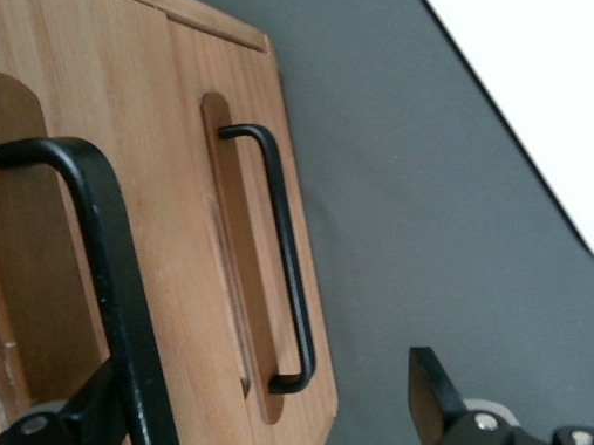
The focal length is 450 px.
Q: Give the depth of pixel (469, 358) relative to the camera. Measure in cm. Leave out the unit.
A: 39.0
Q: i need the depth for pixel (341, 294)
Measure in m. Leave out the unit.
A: 0.417
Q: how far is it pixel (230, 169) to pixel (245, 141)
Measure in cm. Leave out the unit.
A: 3.0
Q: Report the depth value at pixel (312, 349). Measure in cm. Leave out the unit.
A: 28.1
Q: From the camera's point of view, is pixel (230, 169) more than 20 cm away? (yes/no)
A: yes
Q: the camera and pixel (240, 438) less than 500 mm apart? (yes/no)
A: yes
